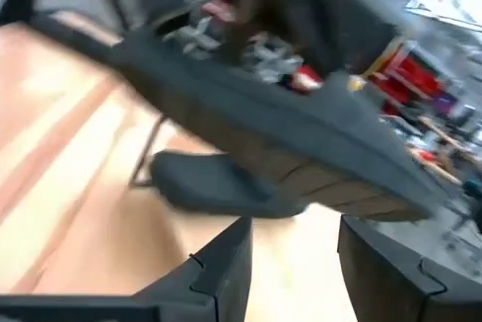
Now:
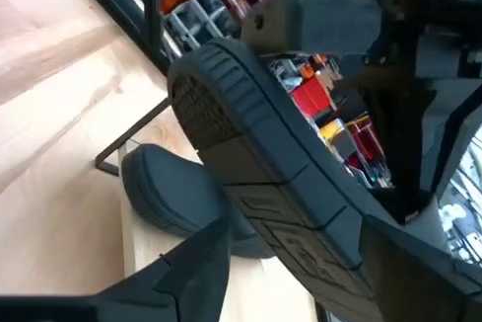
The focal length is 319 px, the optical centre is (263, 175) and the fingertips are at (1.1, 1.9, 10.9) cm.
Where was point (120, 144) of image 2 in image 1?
[142, 161]
